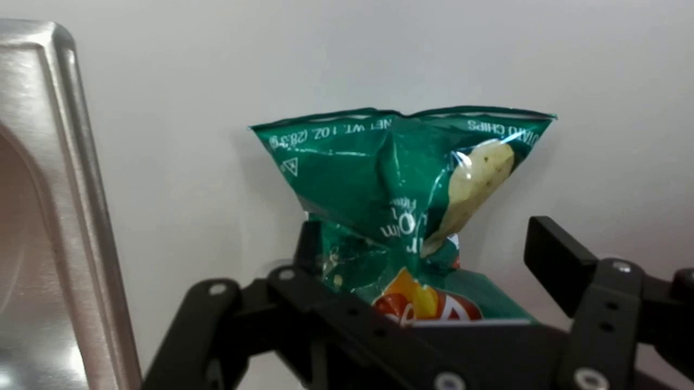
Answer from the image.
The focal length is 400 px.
What depth would a depth sensor at the camera report for the spot at pixel [58, 130]? Reply in plain English.
Close to 7.7in.
between the packet located at [374, 168] and the spot at pixel [86, 201] which is further from camera
Reply in plain English.
The spot at pixel [86, 201] is the farther one.
Is the spot at pixel [11, 363] nearer than 6.1in to the camera or not? Yes or no?
no
Report the depth value at the spot at pixel [339, 213]. Reply in plain English.
Its depth is about 6.8in.
